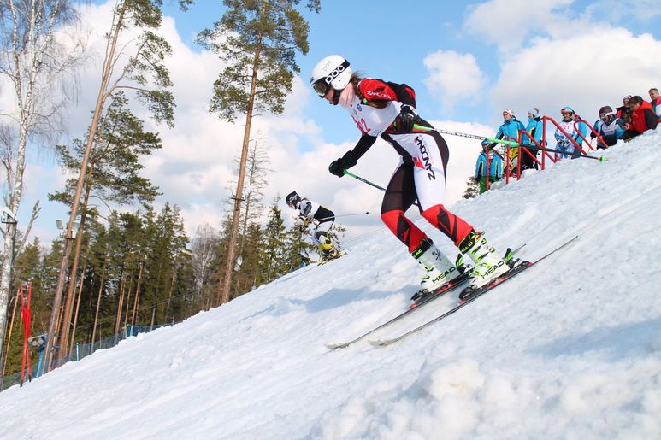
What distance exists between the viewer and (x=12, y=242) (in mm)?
12492

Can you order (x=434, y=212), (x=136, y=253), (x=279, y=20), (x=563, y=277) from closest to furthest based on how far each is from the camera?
1. (x=563, y=277)
2. (x=434, y=212)
3. (x=279, y=20)
4. (x=136, y=253)

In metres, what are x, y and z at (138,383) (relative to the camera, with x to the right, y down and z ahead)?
(-2.27, 1.93, 5.74)

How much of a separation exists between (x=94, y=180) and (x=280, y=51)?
1161cm

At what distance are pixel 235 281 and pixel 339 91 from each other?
41.6 meters

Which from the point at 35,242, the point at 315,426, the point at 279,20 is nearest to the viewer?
the point at 315,426

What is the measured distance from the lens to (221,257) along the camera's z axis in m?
47.2

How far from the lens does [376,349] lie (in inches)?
145

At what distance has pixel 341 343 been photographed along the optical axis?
14.1 ft

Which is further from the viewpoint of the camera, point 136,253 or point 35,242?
point 35,242

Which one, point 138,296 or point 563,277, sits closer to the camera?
point 563,277

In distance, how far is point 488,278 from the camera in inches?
158

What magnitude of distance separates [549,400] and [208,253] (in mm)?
54003

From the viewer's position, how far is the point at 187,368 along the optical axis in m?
5.62

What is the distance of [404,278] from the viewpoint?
5797 mm

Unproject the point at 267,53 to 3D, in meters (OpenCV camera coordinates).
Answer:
(-2.41, -6.36, 18.52)

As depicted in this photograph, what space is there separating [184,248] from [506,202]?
48427 millimetres

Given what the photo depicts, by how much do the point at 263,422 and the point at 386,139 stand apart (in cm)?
276

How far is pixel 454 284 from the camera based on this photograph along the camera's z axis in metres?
4.49

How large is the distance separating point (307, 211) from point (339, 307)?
20.0ft

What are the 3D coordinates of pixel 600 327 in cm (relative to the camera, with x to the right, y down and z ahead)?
(136, 54, 244)

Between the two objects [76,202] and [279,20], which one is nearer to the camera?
[76,202]

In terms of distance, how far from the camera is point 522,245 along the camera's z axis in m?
5.35
